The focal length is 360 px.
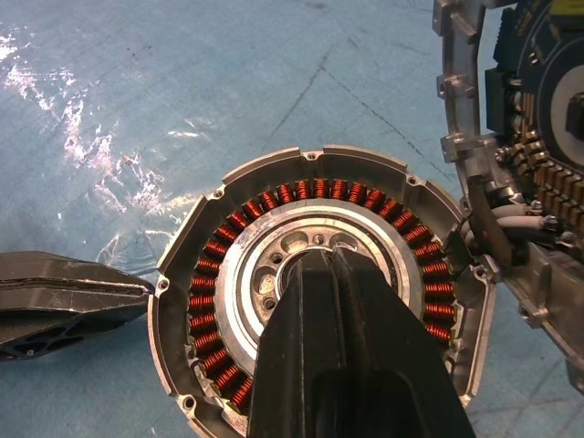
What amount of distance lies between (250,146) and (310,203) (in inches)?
2.98

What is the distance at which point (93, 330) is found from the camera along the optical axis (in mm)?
122

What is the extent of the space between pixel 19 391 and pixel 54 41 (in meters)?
0.23

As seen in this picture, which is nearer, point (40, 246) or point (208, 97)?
point (40, 246)

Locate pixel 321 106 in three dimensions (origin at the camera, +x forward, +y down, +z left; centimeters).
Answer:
(19.1, -6.0, -1.8)

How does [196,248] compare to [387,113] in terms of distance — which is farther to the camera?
[387,113]

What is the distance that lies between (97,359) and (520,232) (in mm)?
146

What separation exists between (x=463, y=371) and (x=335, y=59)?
17.6cm

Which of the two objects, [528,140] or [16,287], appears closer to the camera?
[528,140]

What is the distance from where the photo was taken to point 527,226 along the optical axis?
0.265 feet

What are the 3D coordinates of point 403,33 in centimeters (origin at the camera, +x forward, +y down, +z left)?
(21.0, -11.0, -6.8)

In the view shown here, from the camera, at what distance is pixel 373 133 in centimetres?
17.6

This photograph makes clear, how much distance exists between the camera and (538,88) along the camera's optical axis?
7.3 cm

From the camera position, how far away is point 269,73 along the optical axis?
210 mm

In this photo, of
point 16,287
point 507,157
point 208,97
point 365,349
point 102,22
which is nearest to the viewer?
point 365,349

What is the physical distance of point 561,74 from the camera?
6.7 centimetres

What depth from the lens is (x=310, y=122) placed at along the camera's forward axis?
0.19m

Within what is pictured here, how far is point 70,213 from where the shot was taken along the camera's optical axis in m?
0.17

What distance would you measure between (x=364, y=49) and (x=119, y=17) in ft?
0.58

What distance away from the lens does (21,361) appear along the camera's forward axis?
0.454 ft

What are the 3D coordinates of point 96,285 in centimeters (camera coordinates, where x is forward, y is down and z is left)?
(11.7, 2.1, 6.3)

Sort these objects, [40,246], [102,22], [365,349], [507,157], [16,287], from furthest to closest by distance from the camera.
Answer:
[102,22]
[40,246]
[16,287]
[507,157]
[365,349]
